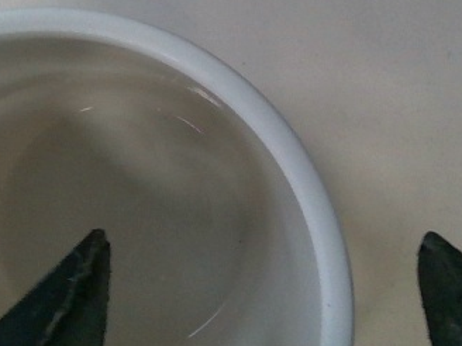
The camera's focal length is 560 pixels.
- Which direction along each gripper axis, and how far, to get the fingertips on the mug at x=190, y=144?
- 1.7 cm left, then 2.2 cm down, then 6.9 cm forward
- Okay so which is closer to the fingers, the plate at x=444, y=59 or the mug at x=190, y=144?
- the mug
